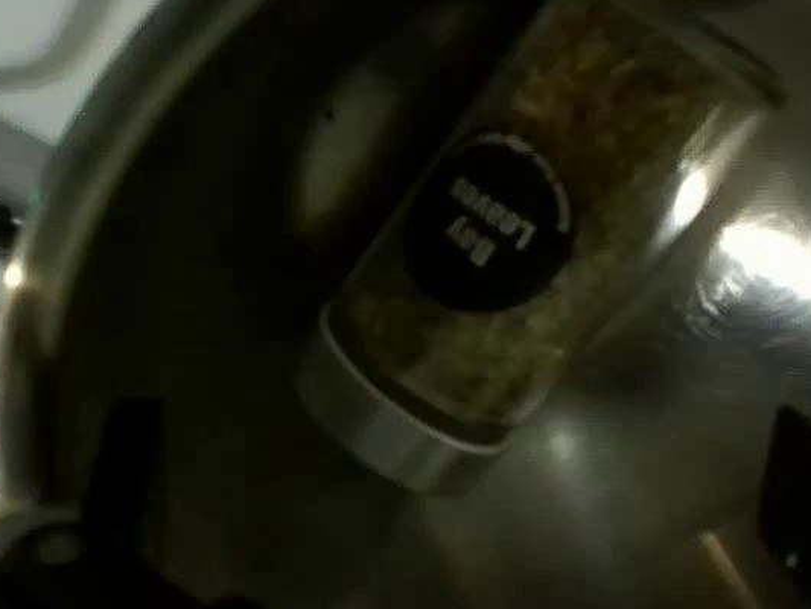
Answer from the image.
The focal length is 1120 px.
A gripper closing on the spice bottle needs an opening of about 4.1 centimeters.
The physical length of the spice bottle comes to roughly 9.2 centimeters.
